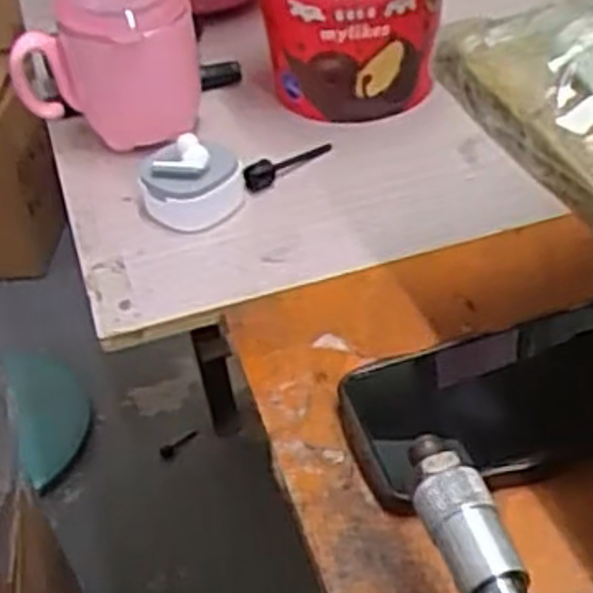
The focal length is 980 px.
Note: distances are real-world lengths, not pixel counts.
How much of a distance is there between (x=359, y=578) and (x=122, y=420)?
3.606ft

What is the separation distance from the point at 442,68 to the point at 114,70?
244 millimetres

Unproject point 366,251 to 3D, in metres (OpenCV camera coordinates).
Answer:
(0.037, -0.024, 0.525)

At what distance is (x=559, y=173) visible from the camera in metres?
0.340

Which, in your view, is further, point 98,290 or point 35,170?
point 35,170

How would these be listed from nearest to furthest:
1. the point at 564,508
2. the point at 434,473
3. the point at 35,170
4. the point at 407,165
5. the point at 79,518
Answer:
1. the point at 434,473
2. the point at 564,508
3. the point at 407,165
4. the point at 79,518
5. the point at 35,170

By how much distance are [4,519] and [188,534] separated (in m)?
0.532

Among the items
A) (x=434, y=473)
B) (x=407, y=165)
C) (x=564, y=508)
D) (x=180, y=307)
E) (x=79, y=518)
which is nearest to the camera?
(x=434, y=473)

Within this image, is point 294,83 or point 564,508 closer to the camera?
point 564,508

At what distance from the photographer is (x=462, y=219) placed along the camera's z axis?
530 millimetres

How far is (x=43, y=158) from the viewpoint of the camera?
1.681 metres

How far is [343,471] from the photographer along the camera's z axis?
0.414 m

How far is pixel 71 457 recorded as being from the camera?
55.61 inches

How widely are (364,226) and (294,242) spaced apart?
0.132 feet

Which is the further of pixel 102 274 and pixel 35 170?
pixel 35 170

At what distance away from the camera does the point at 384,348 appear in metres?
0.462

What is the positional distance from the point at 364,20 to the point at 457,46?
185mm

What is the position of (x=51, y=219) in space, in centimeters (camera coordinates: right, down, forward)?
(-42.4, -13.3, 170.2)

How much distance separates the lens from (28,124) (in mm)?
1670

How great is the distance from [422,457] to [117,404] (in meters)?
1.178

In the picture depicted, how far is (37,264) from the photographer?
1.732m

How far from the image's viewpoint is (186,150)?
545mm

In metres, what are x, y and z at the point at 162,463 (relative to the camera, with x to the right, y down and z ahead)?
(-0.190, 0.237, 1.376)
